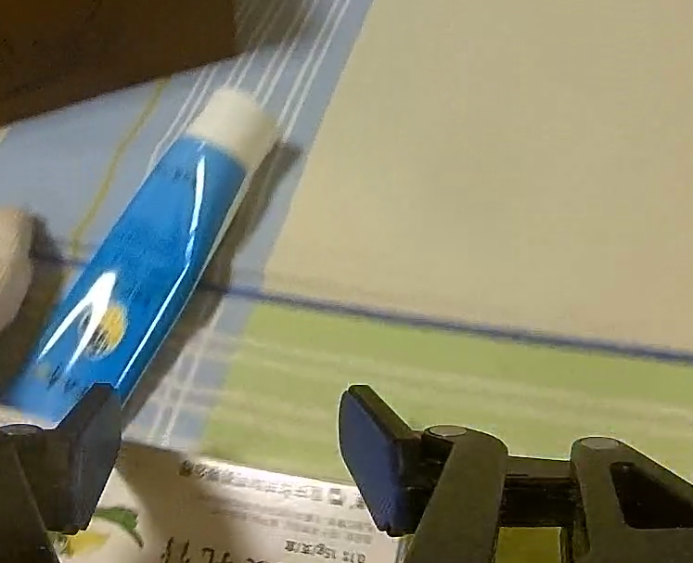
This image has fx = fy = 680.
please estimate depth for the spot at pixel (x=506, y=396)
Answer in cm.
I'd say 19.0 centimetres.
please estimate depth for the spot at pixel (x=412, y=294)
Answer in cm.
I'd say 21.1 centimetres.
please estimate depth for the spot at pixel (x=604, y=505)
Answer in cm.
I'd say 7.8 centimetres.
please estimate depth for the spot at pixel (x=328, y=327)
Answer in cm.
I'd say 21.0 centimetres.
please estimate depth for the spot at pixel (x=464, y=493)
Answer in cm.
I'd say 8.4 centimetres.
